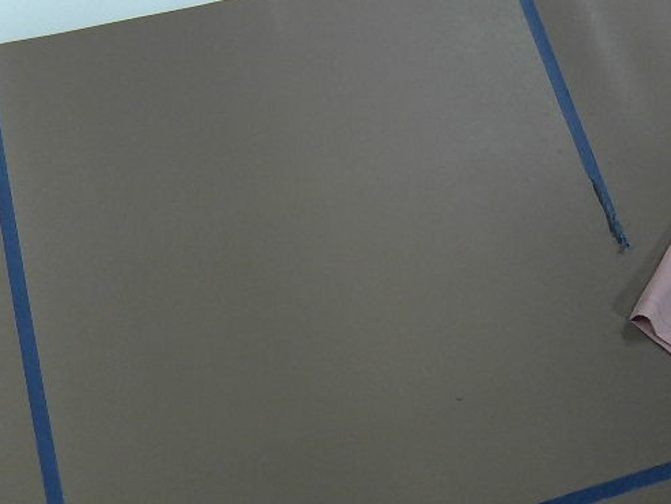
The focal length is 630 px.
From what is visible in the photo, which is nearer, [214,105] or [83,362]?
[83,362]

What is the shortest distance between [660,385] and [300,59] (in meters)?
0.336

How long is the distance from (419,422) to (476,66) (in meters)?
0.261

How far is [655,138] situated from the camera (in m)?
0.473

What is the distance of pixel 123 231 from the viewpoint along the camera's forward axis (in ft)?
1.384

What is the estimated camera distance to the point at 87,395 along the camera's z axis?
39.3 cm

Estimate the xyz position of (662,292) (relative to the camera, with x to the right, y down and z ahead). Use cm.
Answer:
(22.4, 2.8, 43.8)

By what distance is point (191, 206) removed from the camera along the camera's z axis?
1.411 ft

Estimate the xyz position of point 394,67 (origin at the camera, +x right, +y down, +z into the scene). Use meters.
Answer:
(0.043, -0.135, 0.470)

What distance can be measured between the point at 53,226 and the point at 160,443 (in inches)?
6.28

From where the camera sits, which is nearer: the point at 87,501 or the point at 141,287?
the point at 87,501

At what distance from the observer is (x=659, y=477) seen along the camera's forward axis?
409 millimetres

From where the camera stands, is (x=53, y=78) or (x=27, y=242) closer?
(x=27, y=242)

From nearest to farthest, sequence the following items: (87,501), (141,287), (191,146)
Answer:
(87,501), (141,287), (191,146)

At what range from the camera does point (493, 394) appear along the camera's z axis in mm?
414

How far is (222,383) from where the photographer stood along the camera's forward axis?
0.402 m

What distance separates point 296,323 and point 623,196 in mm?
251

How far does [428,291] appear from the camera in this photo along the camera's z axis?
428mm

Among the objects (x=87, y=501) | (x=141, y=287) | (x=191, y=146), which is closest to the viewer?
(x=87, y=501)

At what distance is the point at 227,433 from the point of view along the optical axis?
0.394 m

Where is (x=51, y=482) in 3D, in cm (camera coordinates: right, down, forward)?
(-17.3, 14.0, 37.8)

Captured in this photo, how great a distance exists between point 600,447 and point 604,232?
0.480 ft

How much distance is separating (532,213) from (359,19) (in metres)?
0.191
